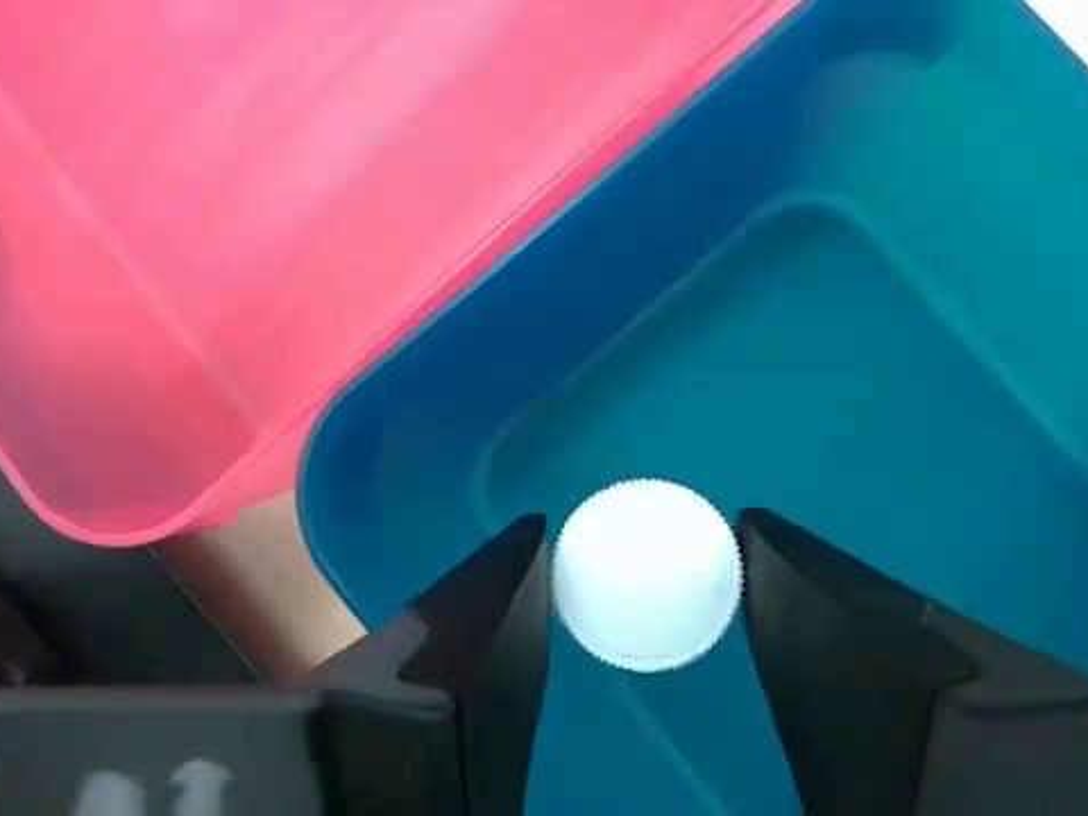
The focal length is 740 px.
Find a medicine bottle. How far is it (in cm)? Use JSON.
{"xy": [647, 574], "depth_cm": 9.7}
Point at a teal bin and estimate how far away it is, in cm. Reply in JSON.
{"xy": [1018, 431], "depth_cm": 16.1}
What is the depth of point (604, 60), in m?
0.176
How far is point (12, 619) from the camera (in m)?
0.140
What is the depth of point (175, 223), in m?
0.185
